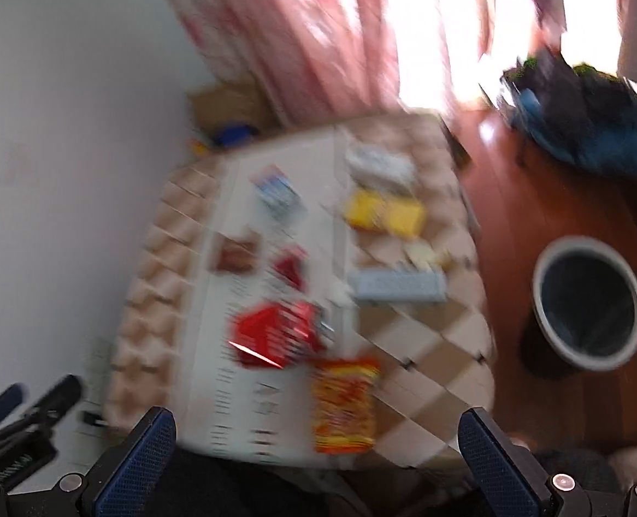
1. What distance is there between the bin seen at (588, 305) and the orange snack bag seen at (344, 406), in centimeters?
Somewhere around 63.5 centimeters.
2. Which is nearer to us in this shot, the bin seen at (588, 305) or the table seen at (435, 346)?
The table is the nearer one.
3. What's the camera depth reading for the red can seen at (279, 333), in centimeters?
Depth: 36.4 centimeters.
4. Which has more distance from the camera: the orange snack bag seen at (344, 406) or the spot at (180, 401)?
My answer is the spot at (180, 401).
